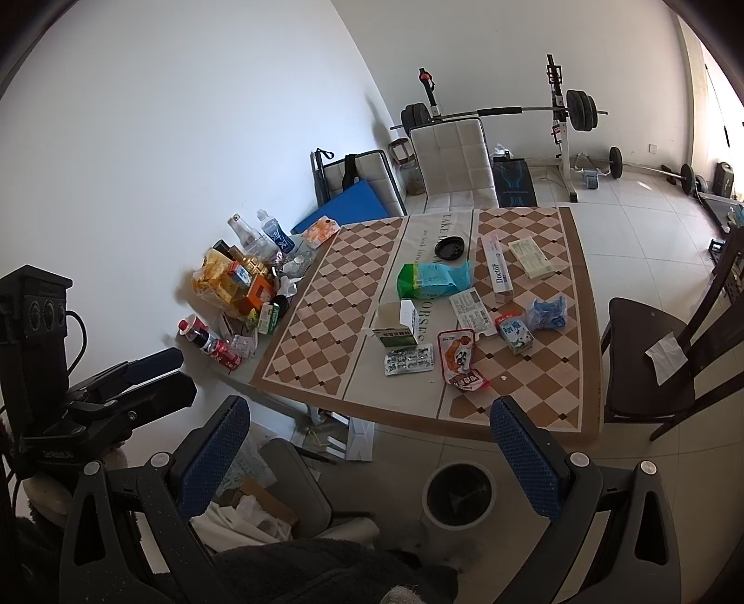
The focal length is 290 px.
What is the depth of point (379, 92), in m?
2.00
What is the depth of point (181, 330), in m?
0.76
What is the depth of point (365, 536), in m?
0.86
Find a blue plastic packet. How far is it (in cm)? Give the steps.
Location: (422, 282)
Opposite edges: (396, 282), (470, 279)
Apparent size = √((470 − 396)² + (282 − 279)²) = 74 px
Real size ≈ 18.7 cm
Distance = focal length × real size / apparent size = 290 × 18.7 / 74 = 73.3 cm
